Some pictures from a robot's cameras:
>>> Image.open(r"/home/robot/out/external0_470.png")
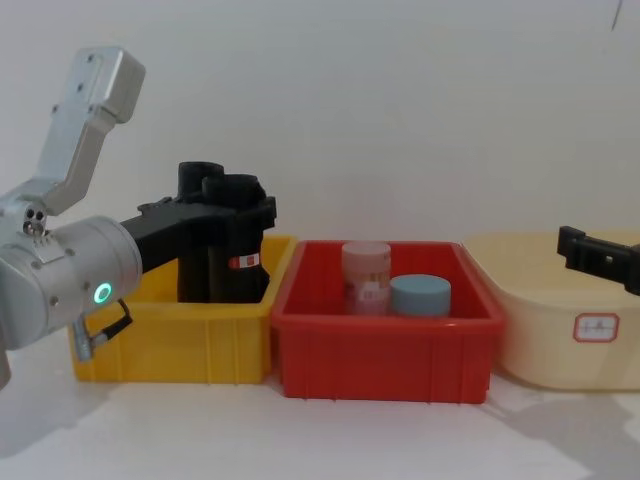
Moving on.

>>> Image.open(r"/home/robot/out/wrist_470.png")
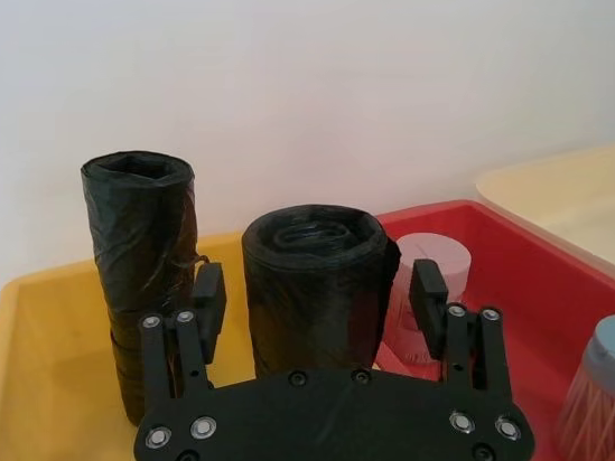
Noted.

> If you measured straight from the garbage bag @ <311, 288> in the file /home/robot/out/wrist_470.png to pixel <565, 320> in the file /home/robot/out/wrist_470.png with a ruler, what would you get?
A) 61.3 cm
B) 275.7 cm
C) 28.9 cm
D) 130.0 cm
C) 28.9 cm
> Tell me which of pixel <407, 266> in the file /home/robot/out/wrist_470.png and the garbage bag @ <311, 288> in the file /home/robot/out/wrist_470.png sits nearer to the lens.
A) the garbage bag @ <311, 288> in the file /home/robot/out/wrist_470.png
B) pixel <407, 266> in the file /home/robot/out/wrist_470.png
A) the garbage bag @ <311, 288> in the file /home/robot/out/wrist_470.png
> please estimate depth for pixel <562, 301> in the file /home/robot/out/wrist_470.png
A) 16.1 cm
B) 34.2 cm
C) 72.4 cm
B) 34.2 cm
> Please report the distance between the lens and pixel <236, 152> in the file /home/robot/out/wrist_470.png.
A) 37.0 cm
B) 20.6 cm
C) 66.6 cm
A) 37.0 cm
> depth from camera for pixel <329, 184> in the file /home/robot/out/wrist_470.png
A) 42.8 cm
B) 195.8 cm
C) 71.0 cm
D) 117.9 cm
A) 42.8 cm
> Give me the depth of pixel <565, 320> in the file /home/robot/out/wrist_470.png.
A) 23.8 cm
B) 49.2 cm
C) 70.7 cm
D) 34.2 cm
D) 34.2 cm
